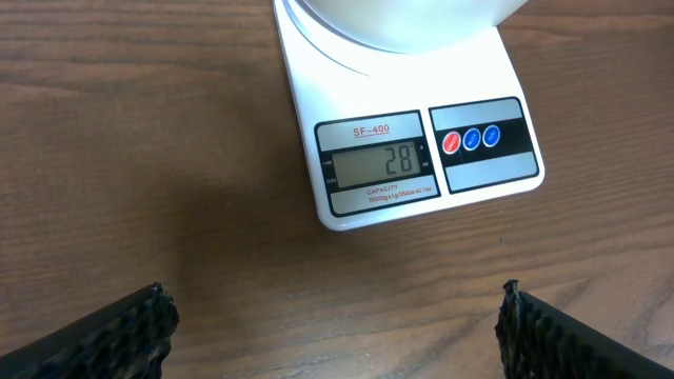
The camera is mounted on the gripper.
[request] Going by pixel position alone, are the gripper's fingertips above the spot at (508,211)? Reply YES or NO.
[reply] NO.
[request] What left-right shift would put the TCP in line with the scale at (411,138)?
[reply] 4.4 centimetres right.
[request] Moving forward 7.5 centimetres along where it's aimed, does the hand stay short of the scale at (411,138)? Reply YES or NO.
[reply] YES.
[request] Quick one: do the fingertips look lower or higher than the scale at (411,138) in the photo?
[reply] Lower.
